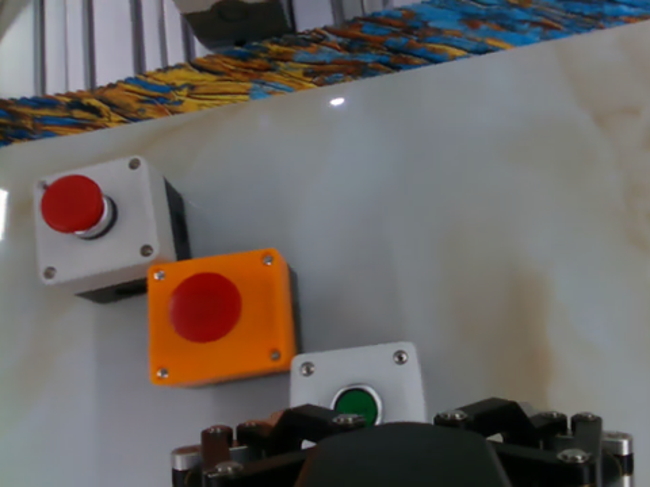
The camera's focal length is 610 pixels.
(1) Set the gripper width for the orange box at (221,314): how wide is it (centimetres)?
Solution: 8 cm
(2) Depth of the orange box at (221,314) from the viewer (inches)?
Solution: 14 in
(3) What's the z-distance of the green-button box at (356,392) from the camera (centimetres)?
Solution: 33 cm
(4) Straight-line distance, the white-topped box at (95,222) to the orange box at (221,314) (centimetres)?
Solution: 9 cm
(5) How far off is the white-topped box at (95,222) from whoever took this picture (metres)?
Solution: 0.36 m
